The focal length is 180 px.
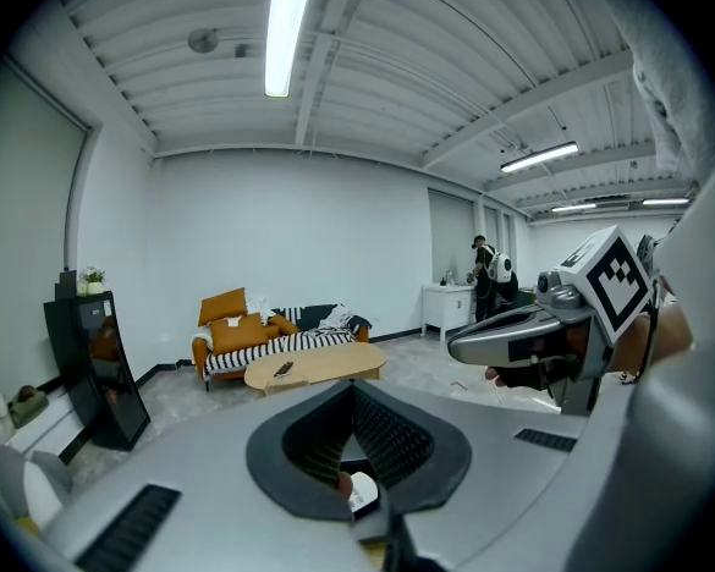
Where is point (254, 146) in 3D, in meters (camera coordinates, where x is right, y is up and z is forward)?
(-1.239, 1.737, 1.782)

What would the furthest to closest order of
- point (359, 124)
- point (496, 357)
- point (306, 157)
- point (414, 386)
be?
point (306, 157)
point (359, 124)
point (414, 386)
point (496, 357)

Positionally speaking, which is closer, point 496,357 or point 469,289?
point 496,357

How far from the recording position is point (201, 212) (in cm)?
170.9

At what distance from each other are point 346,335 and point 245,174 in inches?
91.06

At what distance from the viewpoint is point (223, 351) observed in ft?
4.622

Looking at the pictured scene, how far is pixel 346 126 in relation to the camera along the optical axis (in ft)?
6.269

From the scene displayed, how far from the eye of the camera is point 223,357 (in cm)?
137.2

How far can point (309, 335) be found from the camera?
75.29 inches

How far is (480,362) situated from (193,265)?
2.576 metres

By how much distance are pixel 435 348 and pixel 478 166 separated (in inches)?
128.43

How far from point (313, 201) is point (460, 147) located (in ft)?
6.946

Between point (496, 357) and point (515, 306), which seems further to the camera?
point (515, 306)

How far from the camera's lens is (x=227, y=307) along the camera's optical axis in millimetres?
1688

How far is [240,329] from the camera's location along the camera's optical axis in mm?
1588

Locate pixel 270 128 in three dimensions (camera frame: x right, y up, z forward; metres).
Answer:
(-1.046, 1.957, 1.760)

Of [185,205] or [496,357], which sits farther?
[185,205]

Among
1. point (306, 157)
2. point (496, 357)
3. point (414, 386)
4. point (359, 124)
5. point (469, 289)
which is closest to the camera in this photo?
point (496, 357)

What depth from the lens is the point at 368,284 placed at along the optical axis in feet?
8.614

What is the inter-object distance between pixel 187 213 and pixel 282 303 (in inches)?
64.46

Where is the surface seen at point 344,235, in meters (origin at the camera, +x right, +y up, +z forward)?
(-0.179, 0.685, 2.446)

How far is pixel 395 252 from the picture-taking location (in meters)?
2.775

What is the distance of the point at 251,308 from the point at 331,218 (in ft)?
4.960
